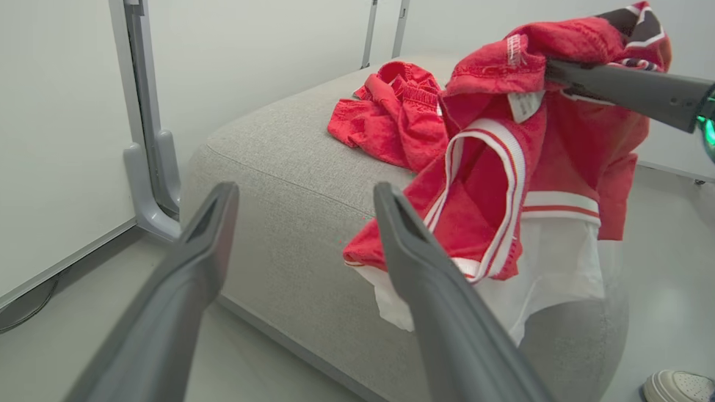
* **the hanging clothing at (x=494, y=171) / point (x=50, y=79) distance:** 60cm
